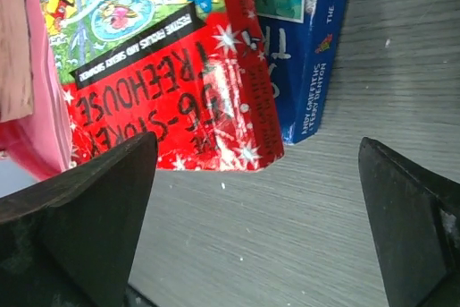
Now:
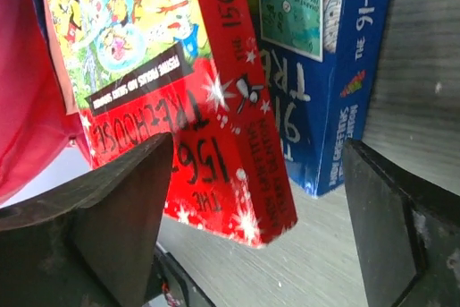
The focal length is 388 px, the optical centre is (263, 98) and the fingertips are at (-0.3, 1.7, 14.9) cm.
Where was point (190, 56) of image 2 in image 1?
[203, 12]
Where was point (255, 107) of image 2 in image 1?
[254, 55]
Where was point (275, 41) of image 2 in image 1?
[259, 13]
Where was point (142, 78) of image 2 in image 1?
[145, 41]
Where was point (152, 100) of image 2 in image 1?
[154, 60]
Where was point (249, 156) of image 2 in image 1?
[251, 93]
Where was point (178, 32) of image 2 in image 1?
out of view
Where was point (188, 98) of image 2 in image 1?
[197, 49]
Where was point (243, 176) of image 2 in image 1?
[246, 110]
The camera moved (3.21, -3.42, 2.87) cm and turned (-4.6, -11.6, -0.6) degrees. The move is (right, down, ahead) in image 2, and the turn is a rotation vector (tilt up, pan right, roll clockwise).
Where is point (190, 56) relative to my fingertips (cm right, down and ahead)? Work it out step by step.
Match in image 1: (203, 12)
Lens distortion: small
Corrected for the turn = (203, 12) rotated by (4.6, 11.6, 0.6) degrees = (283, -21)
Shift in x = 283 − 190 = 93 px
Pixels from centre = 283 − 263 = 20 px
Depth = (focal length × move right − pixels from centre × move ahead) / shift = (388 × 3.21 − 20 × 2.87) / 93 = (1245.48 − 57.4) / 93 = 1188.08 / 93 = 12.8 cm
Right of the camera = (x − centre x) × depth / focal length = (190 − 263) × 12.8 / 388 = -2.4 cm
Down from the camera = (y − centre y) × depth / focal length = (56 − 98) × 12.8 / 388 = -1.4 cm
Offset = (right, down, depth) − fingertips = (-2.4, -1.4, 12.8) − (-0.3, 1.7, 14.9) = (-2.1, -3.1, -2.1) cm
Between the fingers? no
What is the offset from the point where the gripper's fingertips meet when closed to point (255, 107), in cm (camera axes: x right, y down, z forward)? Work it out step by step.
Match in image 1: (254, 55)
Lens distortion: small
Corrected for the turn = (254, 55) rotated by (4.6, 11.6, 0.6) degrees = (334, 22)
Shift in y = 22 − 107 = -85 px
Pixels from centre = 22 − 98 = -76 px
Depth = (focal length × move down − pixels from centre × move ahead) / shift = (388 × (-3.42) − (-76) × 2.87) / (-85) = (-1326.96 − (-218.12)) / (-85) = -1108.84 / (-85) = 13.0 cm
Right of the camera = (x − centre x) × depth / focal length = (255 − 263) × 13.0 / 388 = -0.3 cm
Down from the camera = (y − centre y) × depth / focal length = (107 − 98) × 13.0 / 388 = 0.3 cm
Offset = (right, down, depth) − fingertips = (-0.3, 0.3, 13.0) − (-0.3, 1.7, 14.9) = (0.0, -1.4, -1.9) cm
Between the fingers? no
